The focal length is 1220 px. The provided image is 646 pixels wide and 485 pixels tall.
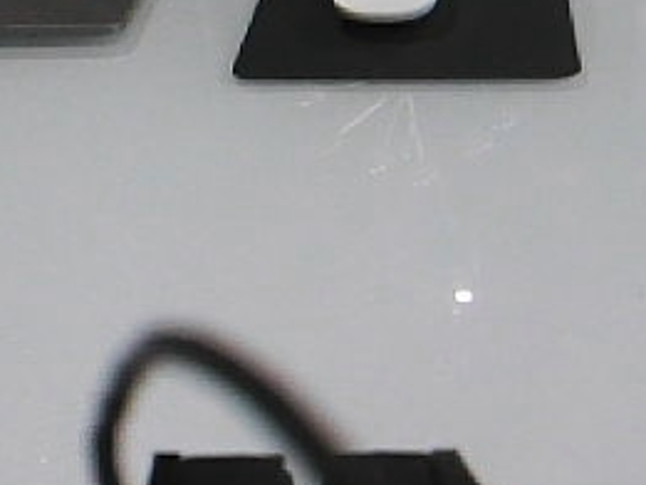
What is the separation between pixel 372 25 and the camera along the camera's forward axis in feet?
2.031

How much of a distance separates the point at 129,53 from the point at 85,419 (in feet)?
0.910

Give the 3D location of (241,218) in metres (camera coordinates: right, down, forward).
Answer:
(-0.032, -0.009, 0.472)

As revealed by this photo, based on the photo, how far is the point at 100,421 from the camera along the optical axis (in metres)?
0.375

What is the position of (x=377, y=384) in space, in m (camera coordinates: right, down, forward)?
(0.017, 0.045, 0.385)

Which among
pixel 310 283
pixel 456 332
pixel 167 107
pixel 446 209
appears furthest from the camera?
pixel 167 107

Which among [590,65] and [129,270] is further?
[590,65]

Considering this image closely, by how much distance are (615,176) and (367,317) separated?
0.442ft

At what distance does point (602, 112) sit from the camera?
0.533 m

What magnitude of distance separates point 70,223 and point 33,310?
0.189 ft

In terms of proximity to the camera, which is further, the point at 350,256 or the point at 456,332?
the point at 350,256

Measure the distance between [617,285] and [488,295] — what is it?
44mm

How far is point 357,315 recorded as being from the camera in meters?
0.417

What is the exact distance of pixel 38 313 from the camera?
16.69 inches

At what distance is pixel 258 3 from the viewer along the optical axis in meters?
0.654

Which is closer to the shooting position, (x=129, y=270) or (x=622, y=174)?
(x=129, y=270)

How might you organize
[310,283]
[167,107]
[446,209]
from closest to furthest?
[310,283] < [446,209] < [167,107]

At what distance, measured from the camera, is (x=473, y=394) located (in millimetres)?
380

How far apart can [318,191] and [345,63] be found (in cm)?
11.9

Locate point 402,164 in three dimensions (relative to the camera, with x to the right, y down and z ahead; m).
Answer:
(0.033, -0.032, 0.503)

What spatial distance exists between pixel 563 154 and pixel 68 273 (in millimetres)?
207

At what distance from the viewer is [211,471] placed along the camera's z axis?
4.18 inches

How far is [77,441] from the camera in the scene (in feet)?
1.208
